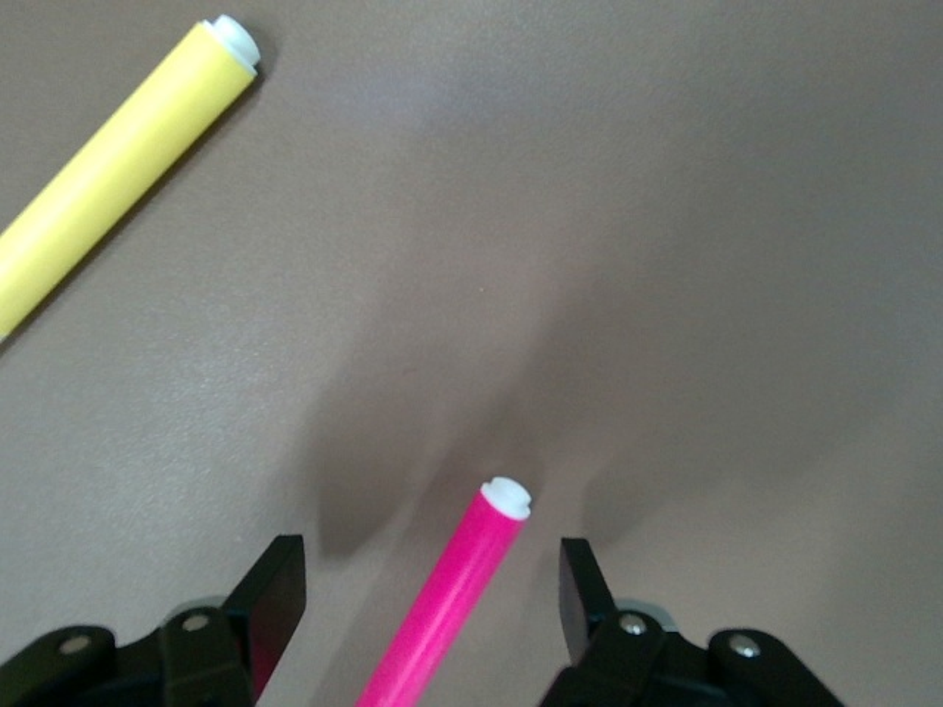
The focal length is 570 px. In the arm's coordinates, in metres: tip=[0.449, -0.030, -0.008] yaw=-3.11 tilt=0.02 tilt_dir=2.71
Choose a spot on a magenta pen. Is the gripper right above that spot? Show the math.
Magenta pen: at (492, 522)
Where the gripper would land: (437, 563)
Gap right in the image ~ 0.016 m
Gap up in the image ~ 0.017 m
Image right, in the arm's axes = (cos(yaw), sin(yaw)) = (cos(-3.11), sin(-3.11)) = (-1.000, -0.032)
Image up, in the arm's axes = (-sin(yaw), cos(yaw)) = (0.032, -1.000)
Move = gap right * image right + gap up * image up = 0.016 * (-1.000, -0.032) + 0.017 * (0.032, -1.000) = (-0.015, -0.018) m
New position = tip + move = (0.449, -0.030) + (-0.015, -0.018) = (0.434, -0.048) m
Length of the move = sqrt((-0.015)**2 + (-0.018)**2) = 0.023 m
Lined up (within 0.02 m)? 0.023 >= 0.02, so no
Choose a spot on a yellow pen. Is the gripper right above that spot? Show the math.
Yellow pen: at (208, 69)
Where the gripper would land: (437, 563)
Gap right in the image ~ -0.050 m
Gap up in the image ~ 0.129 m
Image right, in the arm's axes = (cos(yaw), sin(yaw)) = (cos(-3.11), sin(-3.11)) = (-1.000, -0.032)
Image up, in the arm's axes = (-sin(yaw), cos(yaw)) = (0.032, -1.000)
Move = gap right * image right + gap up * image up = -0.050 * (-1.000, -0.032) + 0.129 * (0.032, -1.000) = (0.054, -0.127) m
New position = tip + move = (0.449, -0.030) + (0.054, -0.127) = (0.503, -0.157) m
Length of the move = sqrt(0.054**2 + (-0.127)**2) = 0.138 m
Lined up (within 0.02 m)? 0.138 >= 0.02, so no
